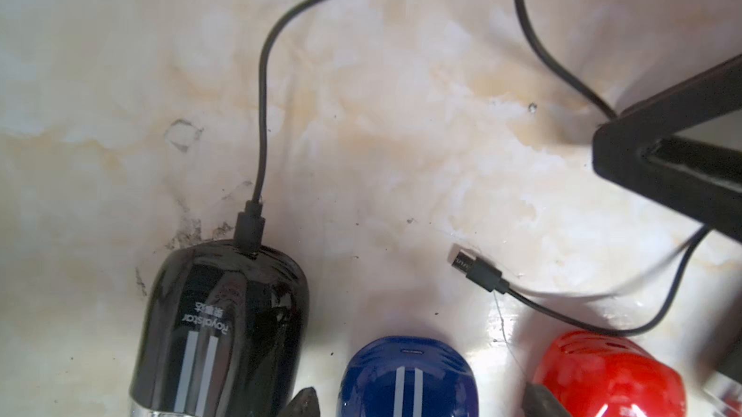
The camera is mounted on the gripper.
<question>If this photo were rotated a full 360 degrees, would the loose plug end up to the right or left of the black shaver at x=221, y=330?</question>
<answer>Right</answer>
<question>To look directly at the red shaver at x=608, y=400, should a person sharing the camera's viewpoint turn right or left?</question>
<answer>Right</answer>
<question>Of the two ends of the x-interval covering the black shaver at x=221, y=330 and the red shaver at x=608, y=400, which, right or left, is set by the black shaver at x=221, y=330?</question>
<answer>Left</answer>
